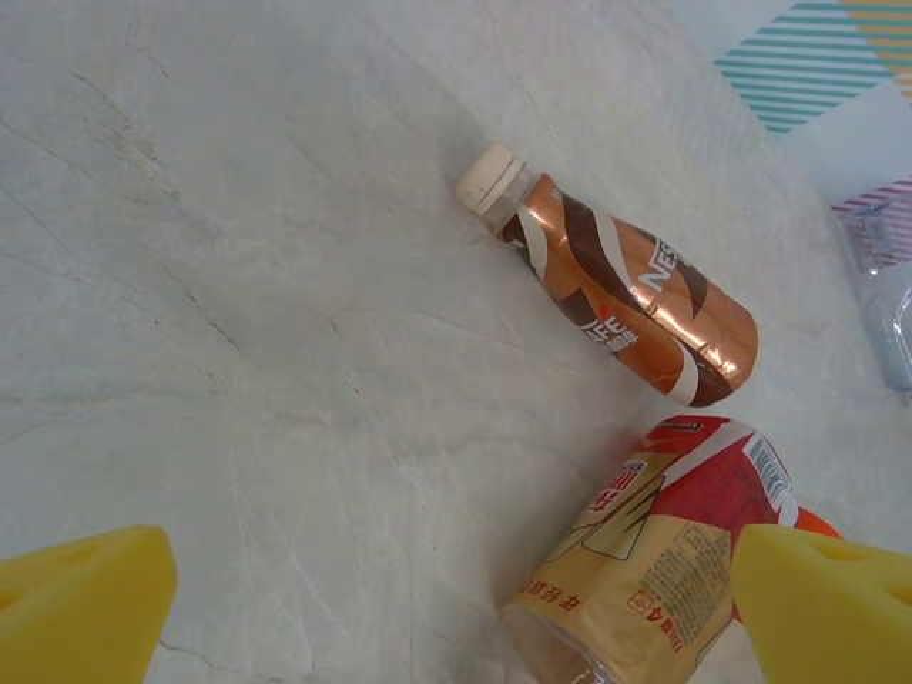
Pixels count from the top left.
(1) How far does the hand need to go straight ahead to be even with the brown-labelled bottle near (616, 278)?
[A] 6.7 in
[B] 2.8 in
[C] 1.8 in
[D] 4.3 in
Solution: A
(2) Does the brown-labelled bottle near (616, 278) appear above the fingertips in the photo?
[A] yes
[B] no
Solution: A
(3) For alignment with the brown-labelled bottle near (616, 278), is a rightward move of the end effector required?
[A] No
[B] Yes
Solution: B
